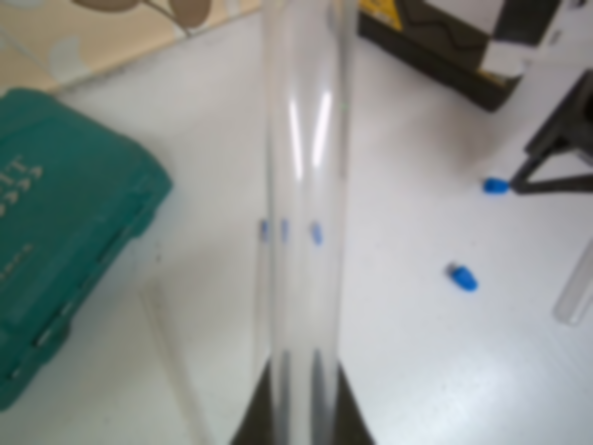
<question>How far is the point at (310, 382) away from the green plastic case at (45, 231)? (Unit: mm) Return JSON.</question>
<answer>{"answer_mm": 257}</answer>
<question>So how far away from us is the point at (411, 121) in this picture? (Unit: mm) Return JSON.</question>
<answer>{"answer_mm": 314}</answer>
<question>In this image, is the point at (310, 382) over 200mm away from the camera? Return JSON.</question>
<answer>{"answer": false}</answer>
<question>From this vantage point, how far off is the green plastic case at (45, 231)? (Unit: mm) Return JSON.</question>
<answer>{"answer_mm": 213}</answer>
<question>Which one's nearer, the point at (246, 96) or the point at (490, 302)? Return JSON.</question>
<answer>{"answer": "point at (490, 302)"}</answer>
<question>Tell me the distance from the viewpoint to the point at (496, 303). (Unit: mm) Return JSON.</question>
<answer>{"answer_mm": 238}</answer>
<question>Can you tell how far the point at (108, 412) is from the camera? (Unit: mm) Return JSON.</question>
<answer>{"answer_mm": 216}</answer>
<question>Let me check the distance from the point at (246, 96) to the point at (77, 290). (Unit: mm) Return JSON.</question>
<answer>{"answer_mm": 268}</answer>
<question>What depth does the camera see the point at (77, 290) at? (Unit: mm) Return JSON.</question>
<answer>{"answer_mm": 221}</answer>
